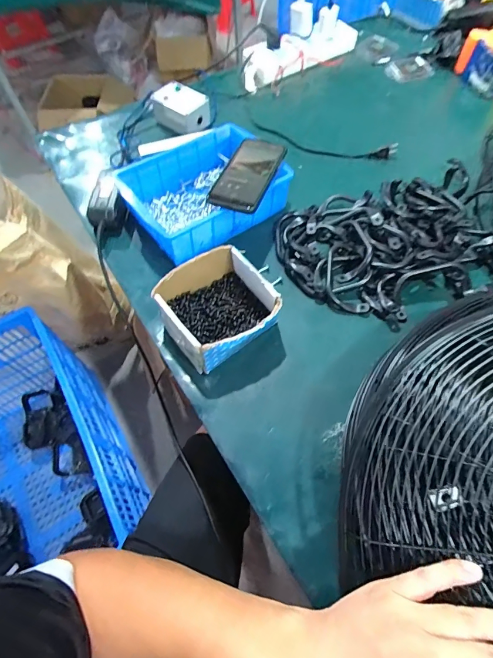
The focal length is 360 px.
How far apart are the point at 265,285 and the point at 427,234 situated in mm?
293

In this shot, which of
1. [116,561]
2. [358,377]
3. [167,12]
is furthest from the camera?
[167,12]

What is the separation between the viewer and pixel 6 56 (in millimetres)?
2090

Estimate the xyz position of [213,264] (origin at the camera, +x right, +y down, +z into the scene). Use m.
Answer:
(-0.045, -0.089, 0.494)

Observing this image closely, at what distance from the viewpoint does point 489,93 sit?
2.530 ft

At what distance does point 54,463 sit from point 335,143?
1.234 m

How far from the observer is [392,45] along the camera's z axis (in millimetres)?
867

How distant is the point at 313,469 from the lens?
0.421 meters

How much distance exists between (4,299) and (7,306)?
0.021 m

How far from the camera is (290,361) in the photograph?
488 mm

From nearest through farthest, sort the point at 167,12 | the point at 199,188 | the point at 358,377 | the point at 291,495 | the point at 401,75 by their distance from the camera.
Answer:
the point at 291,495 → the point at 358,377 → the point at 199,188 → the point at 401,75 → the point at 167,12

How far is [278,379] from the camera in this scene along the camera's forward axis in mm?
477

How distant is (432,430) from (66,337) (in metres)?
1.161

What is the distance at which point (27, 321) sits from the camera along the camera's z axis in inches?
42.65

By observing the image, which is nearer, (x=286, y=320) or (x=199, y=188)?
(x=286, y=320)

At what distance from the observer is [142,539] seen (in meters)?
0.581

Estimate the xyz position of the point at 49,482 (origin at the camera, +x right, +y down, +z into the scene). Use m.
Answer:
(-0.642, 0.501, 1.181)

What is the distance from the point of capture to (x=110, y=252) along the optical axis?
59.0 centimetres

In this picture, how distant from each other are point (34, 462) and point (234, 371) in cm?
104.9

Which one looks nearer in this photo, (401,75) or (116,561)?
(116,561)

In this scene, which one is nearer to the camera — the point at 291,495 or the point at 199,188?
the point at 291,495

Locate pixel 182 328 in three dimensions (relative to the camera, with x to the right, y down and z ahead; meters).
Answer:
(-0.075, -0.001, 0.423)

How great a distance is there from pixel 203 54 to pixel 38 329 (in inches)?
72.03
